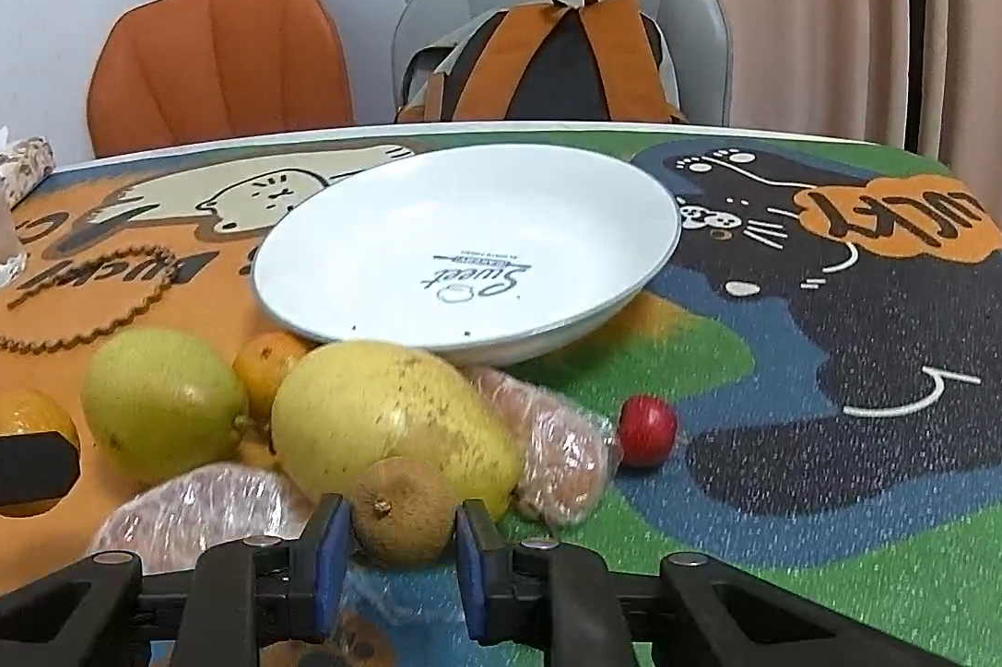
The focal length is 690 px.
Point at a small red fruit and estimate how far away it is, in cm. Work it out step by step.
Pixel: (648, 430)
Endpoints: (646, 394), (646, 469)
Apparent size = 469 - 394 = 75 px
Actual size ≈ 2.6 cm
Depth = focal length × actual size / apparent size = 690 × 2.6 / 75 = 23.9 cm
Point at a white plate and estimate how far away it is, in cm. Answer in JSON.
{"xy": [572, 200], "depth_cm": 36.7}
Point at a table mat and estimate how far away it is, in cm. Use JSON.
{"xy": [895, 568], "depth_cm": 17.2}
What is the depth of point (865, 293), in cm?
28.8
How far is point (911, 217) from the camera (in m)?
0.336
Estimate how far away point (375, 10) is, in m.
1.127
